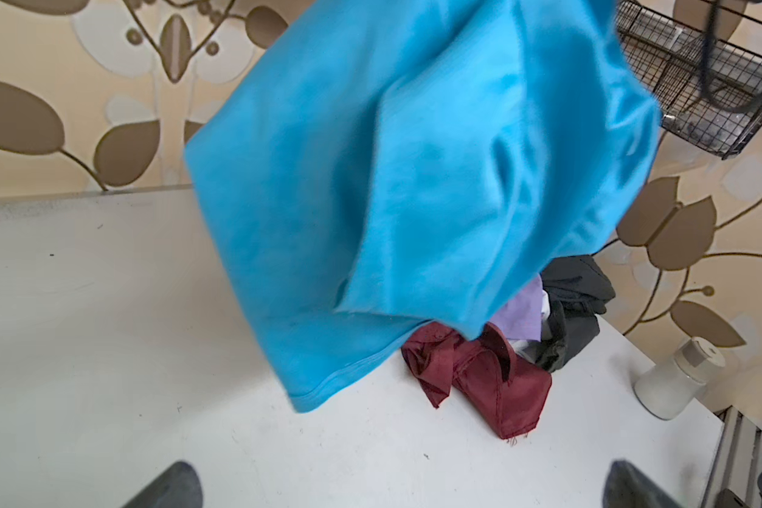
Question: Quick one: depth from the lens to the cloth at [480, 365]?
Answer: approximately 0.486 m

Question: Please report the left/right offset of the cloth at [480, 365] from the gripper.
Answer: right by 0.096 m

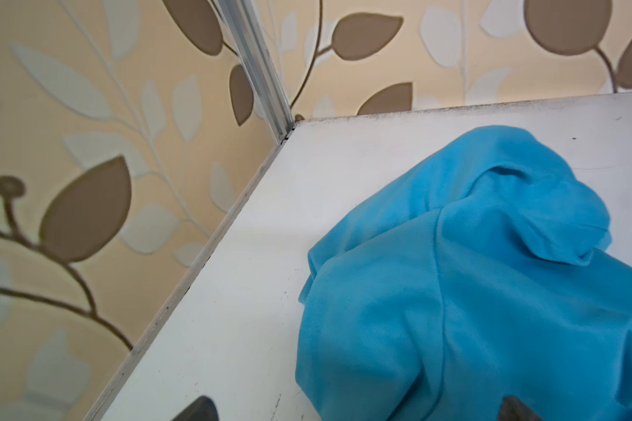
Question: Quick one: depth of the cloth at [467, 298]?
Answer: approximately 0.136 m

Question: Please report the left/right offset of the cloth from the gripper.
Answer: right by 0.054 m

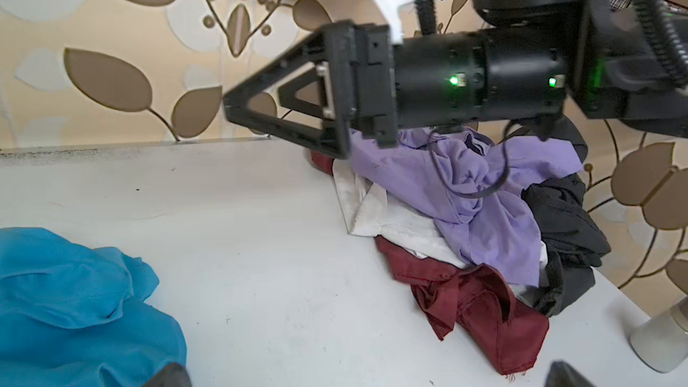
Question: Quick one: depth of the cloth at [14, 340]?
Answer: approximately 0.239 m

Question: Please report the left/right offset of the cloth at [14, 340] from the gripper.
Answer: left by 0.236 m

